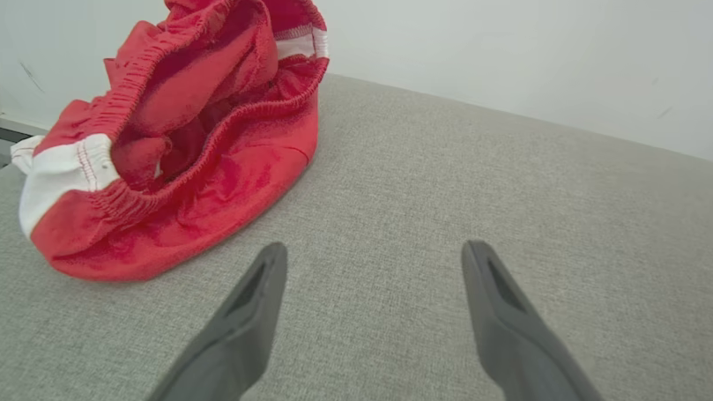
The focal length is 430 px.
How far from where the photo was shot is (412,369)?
0.18m

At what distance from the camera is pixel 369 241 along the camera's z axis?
0.779 ft

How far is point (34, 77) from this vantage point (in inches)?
31.10

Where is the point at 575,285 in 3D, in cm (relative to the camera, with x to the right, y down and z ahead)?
(11.9, 4.6, 22.4)

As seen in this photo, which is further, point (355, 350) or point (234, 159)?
point (234, 159)

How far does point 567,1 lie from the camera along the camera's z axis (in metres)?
0.54

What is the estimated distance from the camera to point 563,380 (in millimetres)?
66

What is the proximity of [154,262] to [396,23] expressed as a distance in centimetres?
50.3

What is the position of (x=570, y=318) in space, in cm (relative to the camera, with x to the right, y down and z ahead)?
(10.9, 6.0, 20.7)

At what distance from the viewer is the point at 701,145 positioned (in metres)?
0.58

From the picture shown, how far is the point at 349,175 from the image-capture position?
288 mm

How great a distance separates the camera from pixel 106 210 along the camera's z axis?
7.65 inches

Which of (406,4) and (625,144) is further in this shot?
(406,4)

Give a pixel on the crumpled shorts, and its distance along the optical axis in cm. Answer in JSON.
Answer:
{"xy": [175, 145], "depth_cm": 25.3}

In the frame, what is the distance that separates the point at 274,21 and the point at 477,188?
0.17 meters

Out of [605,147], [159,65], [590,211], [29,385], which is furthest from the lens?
[605,147]

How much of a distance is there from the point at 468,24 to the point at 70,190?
52.5 centimetres

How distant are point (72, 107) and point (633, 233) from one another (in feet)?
1.16
